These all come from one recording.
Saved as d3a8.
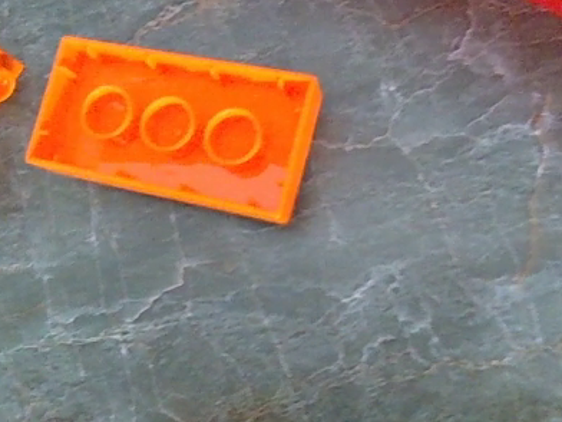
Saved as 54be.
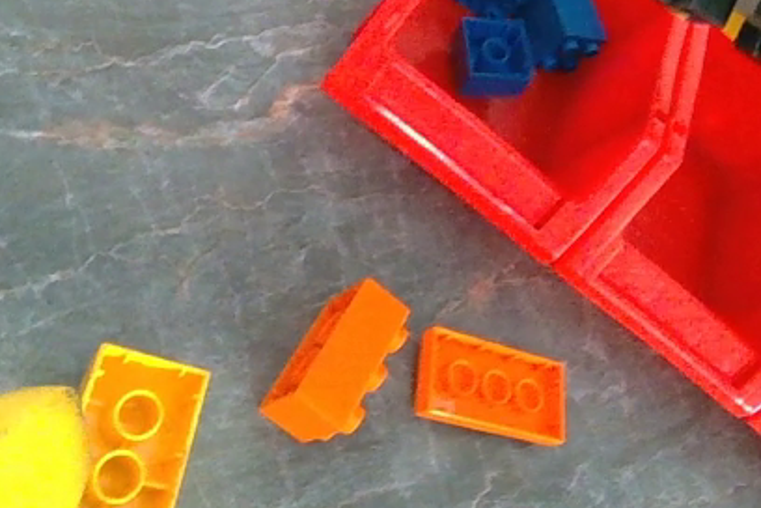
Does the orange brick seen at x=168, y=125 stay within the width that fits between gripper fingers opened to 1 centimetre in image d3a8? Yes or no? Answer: No.
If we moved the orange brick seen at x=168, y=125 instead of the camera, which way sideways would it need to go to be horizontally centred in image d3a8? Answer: Right.
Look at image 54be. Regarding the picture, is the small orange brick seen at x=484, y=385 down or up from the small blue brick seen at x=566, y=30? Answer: Down.
